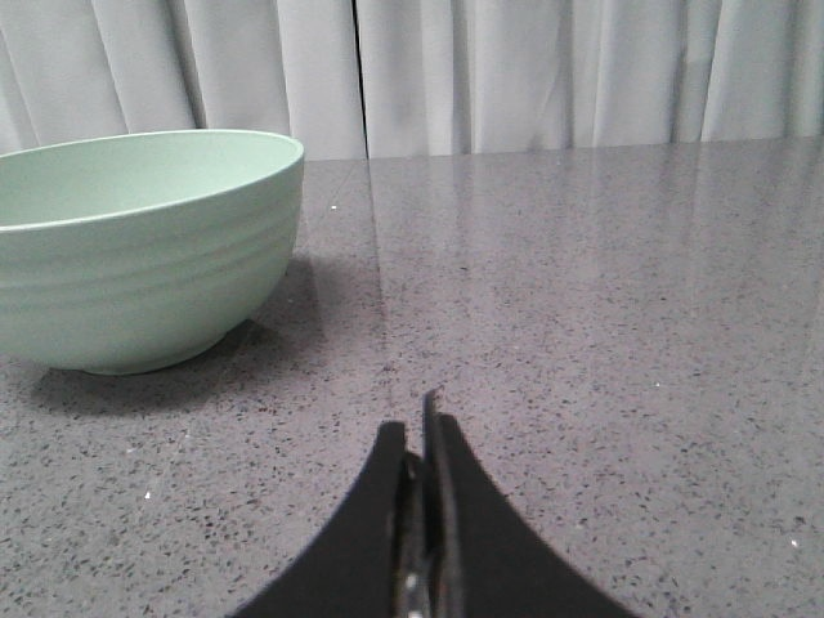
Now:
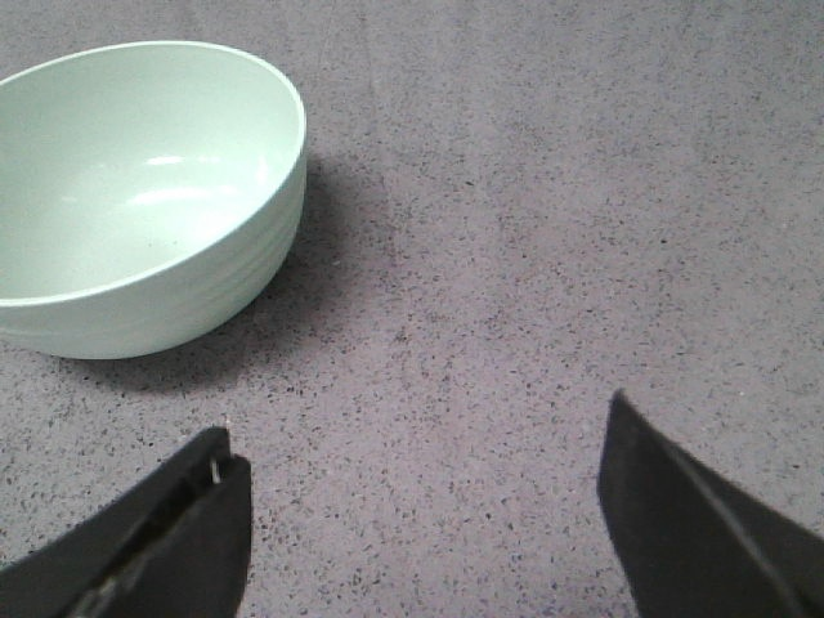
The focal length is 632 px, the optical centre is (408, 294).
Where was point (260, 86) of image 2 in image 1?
[266, 152]
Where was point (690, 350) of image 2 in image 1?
[707, 372]
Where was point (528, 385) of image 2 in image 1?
[529, 401]
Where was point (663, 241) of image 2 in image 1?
[663, 299]
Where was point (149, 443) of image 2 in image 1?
[93, 455]
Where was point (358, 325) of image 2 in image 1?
[344, 361]
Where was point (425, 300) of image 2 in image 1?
[417, 342]
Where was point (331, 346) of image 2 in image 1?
[313, 377]
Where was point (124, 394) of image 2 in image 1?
[77, 417]
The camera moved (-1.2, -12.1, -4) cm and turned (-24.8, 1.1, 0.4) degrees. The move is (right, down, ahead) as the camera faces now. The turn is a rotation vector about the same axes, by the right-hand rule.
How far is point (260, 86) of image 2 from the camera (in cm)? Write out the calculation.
Same point in image 1: (266, 152)
Lens distortion: small
With the camera's turn undone = (266, 152) rotated by (24.8, -1.1, -0.4) degrees = (216, -191)
Disparity in y = -191 - 86 = -277 px
Pixels from centre = -191 - 294 = -485 px
Depth = (focal length × move down - pixels from centre × move ahead) / disparity = (632 × (-12.1) - (-485) × (-4)) / (-277) = (-7647.2 - 1940) / (-277) = -9587.2 / (-277) = 34.6 cm
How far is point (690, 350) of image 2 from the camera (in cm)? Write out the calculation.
Same point in image 1: (707, 372)
Lens distortion: small
With the camera's turn undone = (707, 372) rotated by (24.8, -1.1, -0.4) degrees = (704, 90)
Disparity in y = 90 - 350 = -260 px
Pixels from centre = 90 - 294 = -204 px
Depth = (focal length × move down - pixels from centre × move ahead) / disparity = (632 × (-12.1) - (-204) × (-4)) / (-260) = (-7647.2 - 816) / (-260) = -8463.2 / (-260) = 32.6 cm
